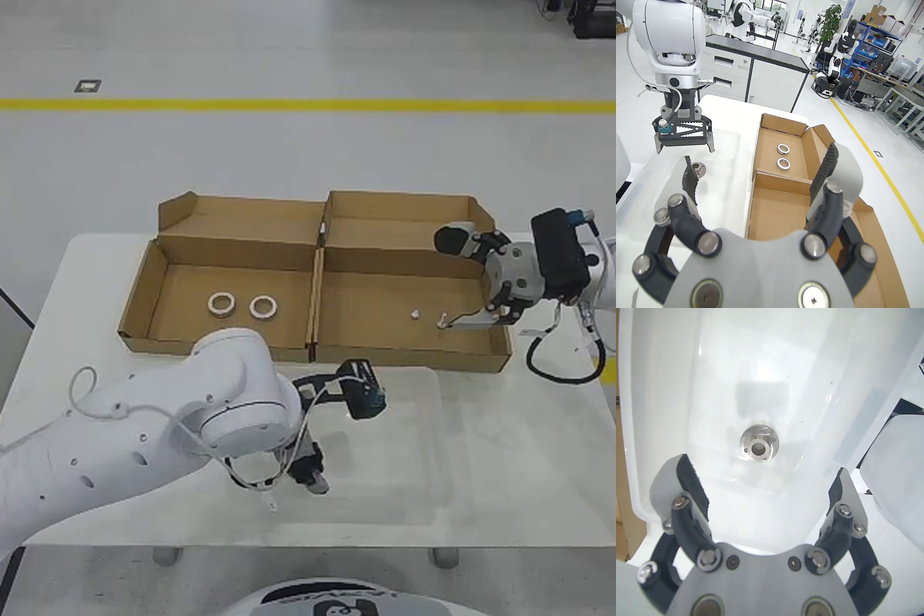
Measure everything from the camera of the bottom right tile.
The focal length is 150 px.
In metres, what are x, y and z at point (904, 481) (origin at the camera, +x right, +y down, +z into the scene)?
(0.181, 0.027, 0.193)

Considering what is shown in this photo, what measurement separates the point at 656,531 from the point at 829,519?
38.9 cm

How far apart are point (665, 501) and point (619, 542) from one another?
35.9cm

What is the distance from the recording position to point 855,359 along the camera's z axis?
16.6 centimetres

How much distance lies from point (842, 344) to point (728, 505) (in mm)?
290

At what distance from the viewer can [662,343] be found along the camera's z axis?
157 mm

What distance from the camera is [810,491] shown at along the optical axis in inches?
9.87

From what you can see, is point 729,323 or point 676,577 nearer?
point 676,577

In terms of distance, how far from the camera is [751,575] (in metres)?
0.054

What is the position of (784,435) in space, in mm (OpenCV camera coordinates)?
(20, -38, 209)

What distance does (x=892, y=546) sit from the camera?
3.563 ft

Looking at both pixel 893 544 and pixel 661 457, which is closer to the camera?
pixel 661 457

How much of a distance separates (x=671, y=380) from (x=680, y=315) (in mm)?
73

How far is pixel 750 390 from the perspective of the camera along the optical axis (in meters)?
0.182

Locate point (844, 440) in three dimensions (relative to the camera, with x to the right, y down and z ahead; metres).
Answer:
(0.107, -0.032, 0.210)

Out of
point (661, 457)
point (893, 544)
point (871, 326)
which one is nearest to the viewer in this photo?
point (871, 326)

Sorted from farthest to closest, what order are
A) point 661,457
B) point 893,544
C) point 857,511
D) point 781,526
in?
point 893,544, point 781,526, point 661,457, point 857,511

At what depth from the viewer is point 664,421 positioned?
0.198 metres

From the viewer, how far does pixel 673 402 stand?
188 mm

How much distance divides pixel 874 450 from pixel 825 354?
0.186m

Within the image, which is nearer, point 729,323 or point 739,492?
point 729,323

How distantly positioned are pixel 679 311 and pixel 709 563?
0.791 ft

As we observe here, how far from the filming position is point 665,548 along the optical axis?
0.070 meters
